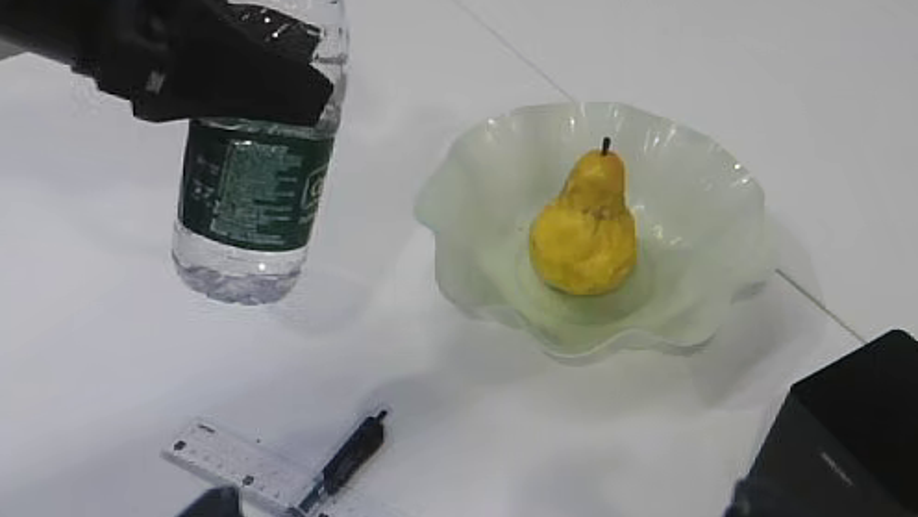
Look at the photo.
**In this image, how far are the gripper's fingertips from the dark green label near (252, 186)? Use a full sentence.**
The separation between the fingertips and the dark green label near (252, 186) measures 27.9 cm.

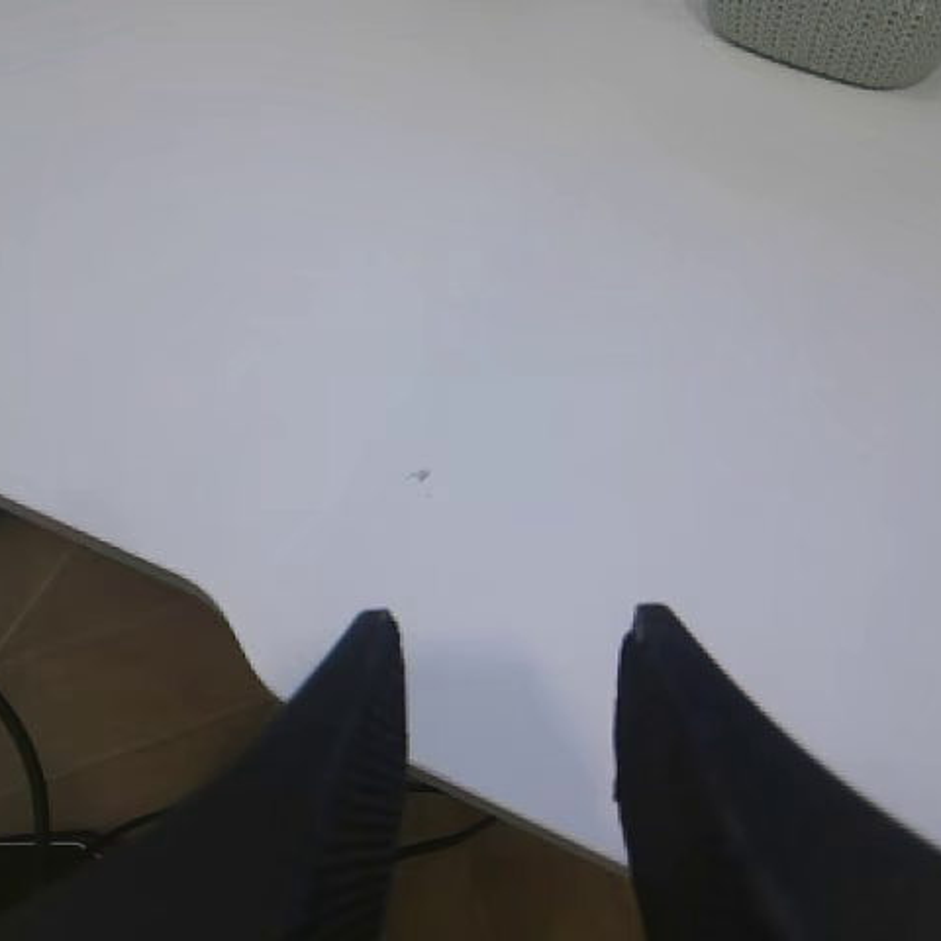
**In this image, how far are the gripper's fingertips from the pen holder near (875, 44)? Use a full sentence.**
The separation between the fingertips and the pen holder near (875, 44) measures 44.5 cm.

